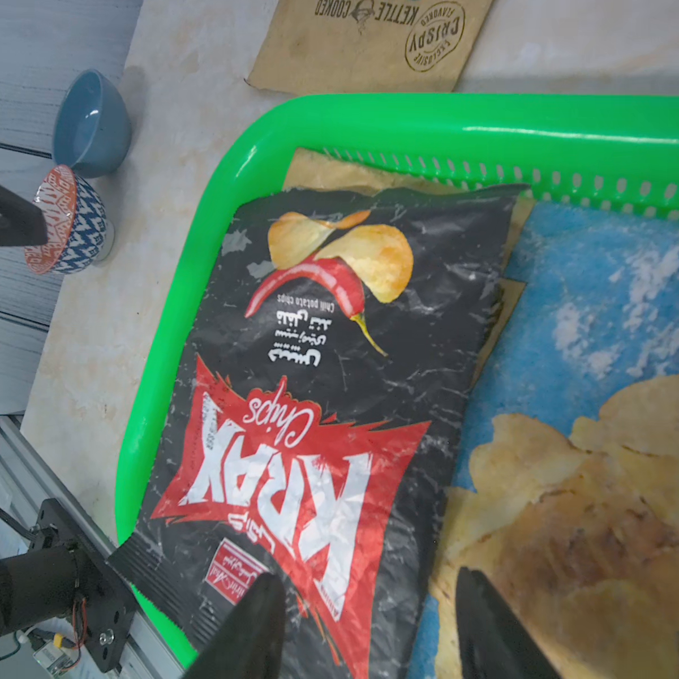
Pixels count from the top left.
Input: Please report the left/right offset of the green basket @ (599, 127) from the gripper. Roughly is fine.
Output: right by 72 mm
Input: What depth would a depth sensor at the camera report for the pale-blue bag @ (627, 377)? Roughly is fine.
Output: around 109 mm
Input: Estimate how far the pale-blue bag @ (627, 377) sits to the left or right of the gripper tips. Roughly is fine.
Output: right by 73 mm
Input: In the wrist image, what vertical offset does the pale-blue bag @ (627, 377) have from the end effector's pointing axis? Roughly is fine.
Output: up by 35 mm
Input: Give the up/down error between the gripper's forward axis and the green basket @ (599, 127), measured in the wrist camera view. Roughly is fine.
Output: up by 96 mm
